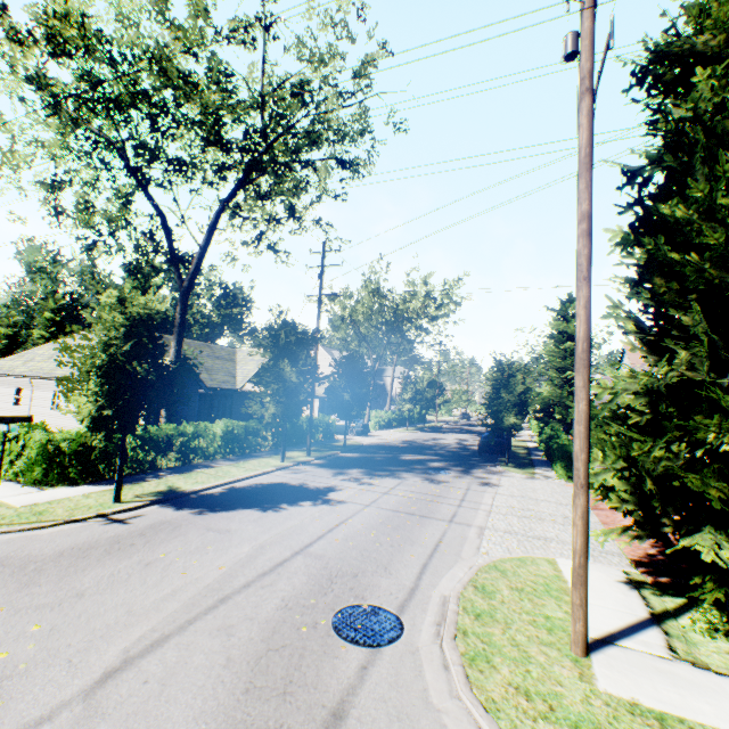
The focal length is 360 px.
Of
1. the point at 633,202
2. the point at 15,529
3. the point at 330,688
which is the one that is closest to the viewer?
the point at 330,688

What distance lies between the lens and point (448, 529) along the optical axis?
1020 centimetres

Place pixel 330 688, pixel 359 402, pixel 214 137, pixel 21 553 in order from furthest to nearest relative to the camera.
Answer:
1. pixel 359 402
2. pixel 214 137
3. pixel 21 553
4. pixel 330 688

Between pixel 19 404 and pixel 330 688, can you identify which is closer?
pixel 330 688

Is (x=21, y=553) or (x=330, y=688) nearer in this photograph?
(x=330, y=688)

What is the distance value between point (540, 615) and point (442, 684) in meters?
2.49

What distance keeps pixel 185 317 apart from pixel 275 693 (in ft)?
59.1

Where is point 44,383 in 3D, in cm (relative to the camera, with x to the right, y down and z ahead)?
(-2401, 141, 2739)

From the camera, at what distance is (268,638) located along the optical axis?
5.25m

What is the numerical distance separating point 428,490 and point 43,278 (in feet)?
254

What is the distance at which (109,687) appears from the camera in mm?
4238

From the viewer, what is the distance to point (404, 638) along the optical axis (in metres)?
5.44

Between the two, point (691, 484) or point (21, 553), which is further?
point (21, 553)

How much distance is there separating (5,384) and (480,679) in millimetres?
39407

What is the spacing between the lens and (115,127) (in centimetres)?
1673

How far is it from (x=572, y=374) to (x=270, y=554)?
34832 millimetres

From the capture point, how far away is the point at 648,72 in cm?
763

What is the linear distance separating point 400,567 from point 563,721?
3.93m

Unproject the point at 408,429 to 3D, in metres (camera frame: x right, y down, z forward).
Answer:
(4.88, 7.29, 40.59)

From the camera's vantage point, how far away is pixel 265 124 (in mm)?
17797

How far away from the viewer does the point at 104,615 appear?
552 cm

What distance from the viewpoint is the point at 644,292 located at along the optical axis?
705 centimetres

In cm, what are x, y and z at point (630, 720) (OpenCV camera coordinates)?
(303, 405, 415)
